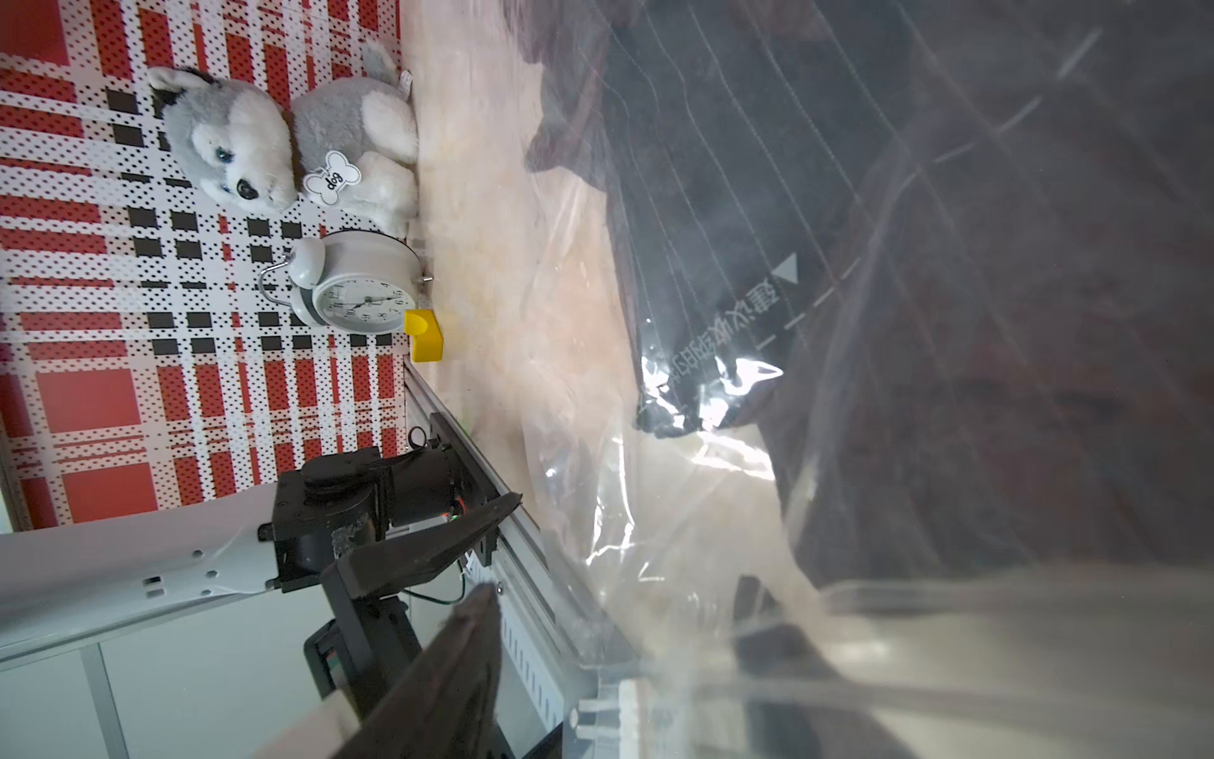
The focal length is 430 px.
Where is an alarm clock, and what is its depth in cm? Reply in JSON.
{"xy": [351, 270], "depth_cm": 43.8}
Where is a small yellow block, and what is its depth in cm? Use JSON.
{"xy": [423, 330], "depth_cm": 47.6}
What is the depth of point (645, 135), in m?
0.13
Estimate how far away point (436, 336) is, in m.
0.47
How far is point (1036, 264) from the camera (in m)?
0.07
